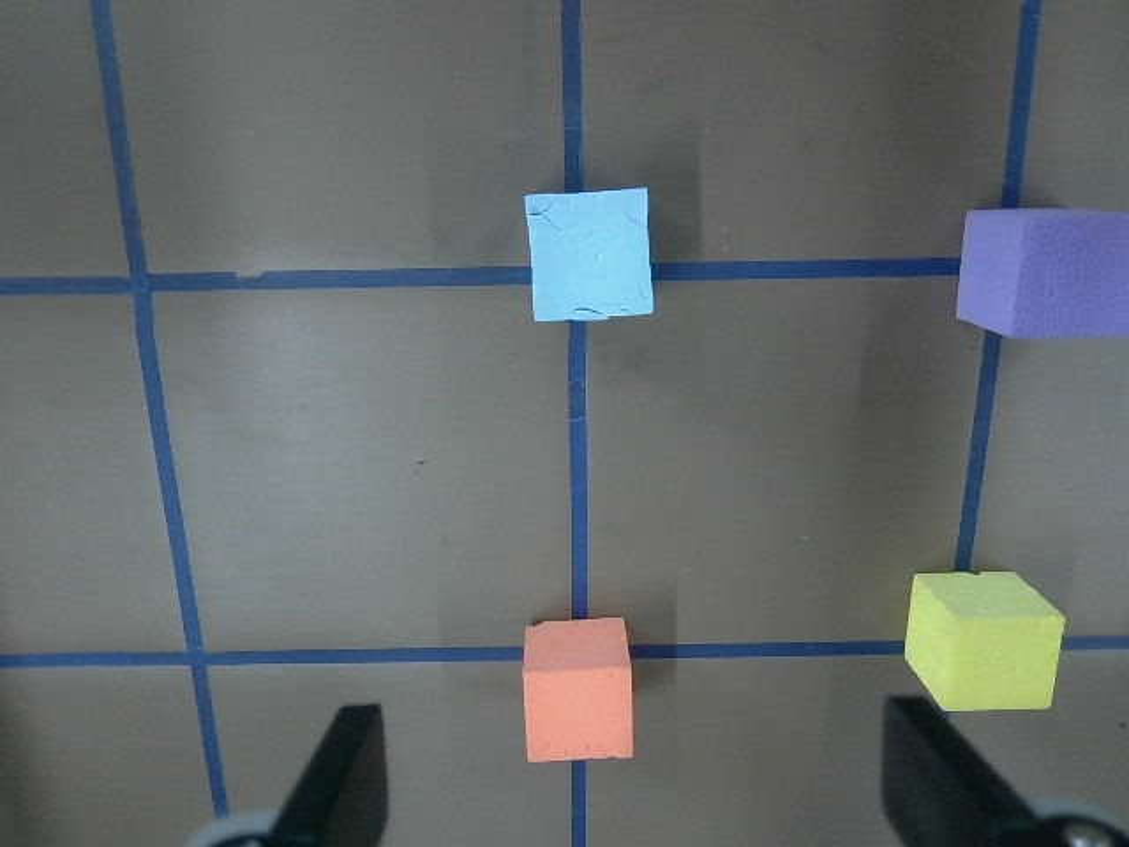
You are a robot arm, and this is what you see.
object width the top blue block = 2.2 inches
d(the orange cube at (577, 662), the purple cube at (1045, 272)) = 12.3 inches
breadth of the yellow cube at (981, 634) = 3.4 inches
width (the orange cube at (577, 662)) = 2.3 inches
